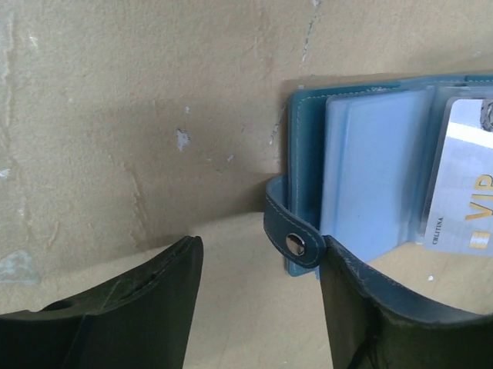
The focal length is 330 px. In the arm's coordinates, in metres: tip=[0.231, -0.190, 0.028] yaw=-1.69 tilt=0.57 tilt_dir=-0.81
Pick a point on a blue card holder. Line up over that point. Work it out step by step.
Blue card holder: at (300, 244)
Spot straight below the gripper: (246, 223)
Gap right in the image: about 0.010 m
Gap up in the image: about 0.009 m (measured in the arm's xy plane; from this camera angle, the point appears below the landing spot)
Image right, in the arm's axes = (cos(yaw), sin(yaw)) = (cos(-1.69), sin(-1.69)) = (-0.119, -0.993)
Image up, in the arm's axes = (-sin(yaw), cos(yaw)) = (0.993, -0.119)
Move = gap right * image right + gap up * image up = 0.010 * (-0.119, -0.993) + 0.009 * (0.993, -0.119) = (0.008, -0.011) m
Target = tip + move = (0.231, -0.190) + (0.008, -0.011) = (0.239, -0.201) m
Length of the move = sqrt(0.008^2 + (-0.011)^2) = 0.014 m
Already lined up (within 0.02 m)? 0.014 < 0.02, so yes
